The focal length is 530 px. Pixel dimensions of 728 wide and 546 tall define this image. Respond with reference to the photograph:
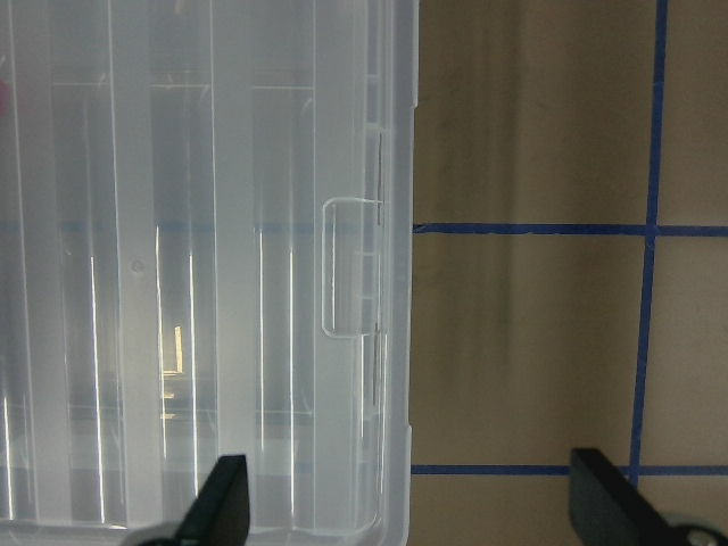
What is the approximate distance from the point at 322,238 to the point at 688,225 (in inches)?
14.00

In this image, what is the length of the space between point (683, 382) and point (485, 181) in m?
0.278

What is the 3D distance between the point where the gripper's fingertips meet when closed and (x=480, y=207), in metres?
0.372

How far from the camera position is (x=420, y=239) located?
0.502m

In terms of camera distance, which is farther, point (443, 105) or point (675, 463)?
point (675, 463)

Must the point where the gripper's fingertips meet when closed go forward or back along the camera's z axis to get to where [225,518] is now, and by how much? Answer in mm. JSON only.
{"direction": "back", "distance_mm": 37}

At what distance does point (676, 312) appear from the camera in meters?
0.510

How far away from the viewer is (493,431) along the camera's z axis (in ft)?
1.715

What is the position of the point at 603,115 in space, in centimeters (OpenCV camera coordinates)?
(22.0, -14.6, 49.0)

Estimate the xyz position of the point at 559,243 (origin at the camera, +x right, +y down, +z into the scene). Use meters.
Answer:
(0.183, -0.028, 0.503)

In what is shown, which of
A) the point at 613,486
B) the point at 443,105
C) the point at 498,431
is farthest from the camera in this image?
the point at 498,431

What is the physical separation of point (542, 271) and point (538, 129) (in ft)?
0.437

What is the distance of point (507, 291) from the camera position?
50.8cm

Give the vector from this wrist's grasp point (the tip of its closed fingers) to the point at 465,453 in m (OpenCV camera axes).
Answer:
(0.087, 0.121, 0.365)

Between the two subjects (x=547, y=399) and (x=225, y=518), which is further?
(x=547, y=399)

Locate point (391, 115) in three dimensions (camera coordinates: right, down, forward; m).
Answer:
(0.015, -0.091, 0.306)

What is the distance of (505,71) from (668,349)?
310 millimetres

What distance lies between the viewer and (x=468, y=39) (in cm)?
48.2

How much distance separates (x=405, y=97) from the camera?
304 millimetres

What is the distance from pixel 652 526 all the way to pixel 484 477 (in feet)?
1.471

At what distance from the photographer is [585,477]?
0.135 meters

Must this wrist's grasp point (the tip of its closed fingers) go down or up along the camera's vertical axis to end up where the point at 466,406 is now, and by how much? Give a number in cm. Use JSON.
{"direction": "down", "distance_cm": 7.4}

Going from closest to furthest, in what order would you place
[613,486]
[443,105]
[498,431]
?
1. [613,486]
2. [443,105]
3. [498,431]

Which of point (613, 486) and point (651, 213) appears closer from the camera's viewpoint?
point (613, 486)

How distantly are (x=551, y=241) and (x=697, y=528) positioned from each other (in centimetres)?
42.3

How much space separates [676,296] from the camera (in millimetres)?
508

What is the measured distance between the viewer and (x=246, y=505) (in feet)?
0.474
